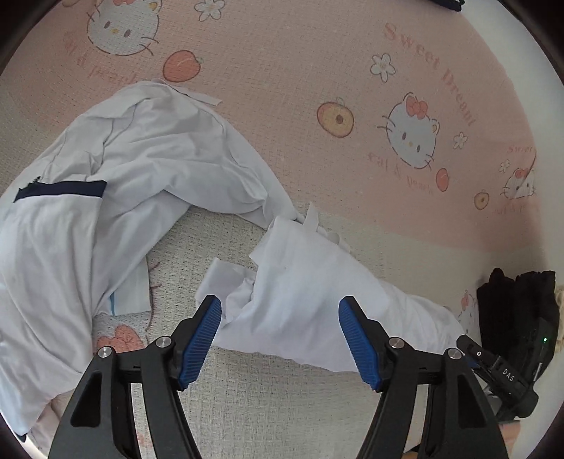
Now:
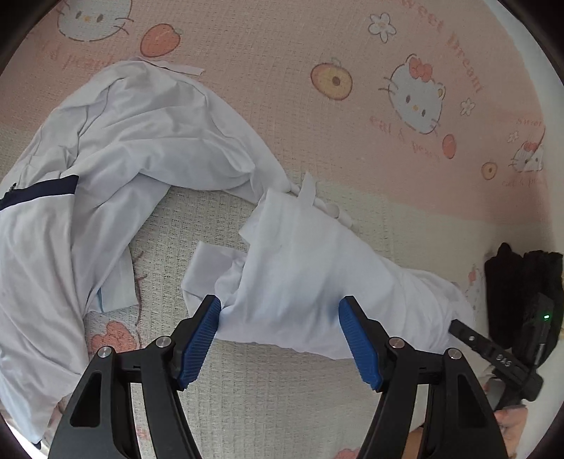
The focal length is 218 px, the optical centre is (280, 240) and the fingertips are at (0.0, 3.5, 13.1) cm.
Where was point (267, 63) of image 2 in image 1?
[278, 99]
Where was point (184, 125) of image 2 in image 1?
[204, 151]
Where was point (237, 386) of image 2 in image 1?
[240, 396]
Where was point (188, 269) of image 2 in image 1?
[202, 282]
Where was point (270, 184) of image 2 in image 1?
[279, 212]
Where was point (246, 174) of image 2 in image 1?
[259, 201]
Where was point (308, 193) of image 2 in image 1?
[312, 221]
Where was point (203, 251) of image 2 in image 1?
[217, 266]
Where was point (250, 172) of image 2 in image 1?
[263, 199]
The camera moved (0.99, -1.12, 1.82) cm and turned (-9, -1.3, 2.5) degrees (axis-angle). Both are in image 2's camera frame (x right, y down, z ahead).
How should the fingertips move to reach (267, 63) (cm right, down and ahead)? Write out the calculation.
Same point in image 1: (278, 99)
Lens distortion: too large to triangulate
Depth ≈ 20.6 cm
Right of the camera ≈ -1.5 cm
Down from the camera ≈ -22.2 cm
From the fingertips = (right, down, depth) − fingertips = (-1.5, -22.2, 20.6) − (0.0, 3.5, 13.1) = (-1.5, -25.7, 7.5) cm
If I closed now, would that point be between the fingertips? no
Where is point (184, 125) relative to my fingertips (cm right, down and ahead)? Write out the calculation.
Same point in image 1: (204, 151)
Lens distortion: too large to triangulate
Depth ≈ 15.0 cm
Right of the camera ≈ -8.0 cm
Down from the camera ≈ -9.5 cm
From the fingertips = (right, down, depth) − fingertips = (-8.0, -9.5, 15.0) − (0.0, 3.5, 13.1) = (-8.0, -13.0, 1.9) cm
If I closed now, would that point be between the fingertips? no
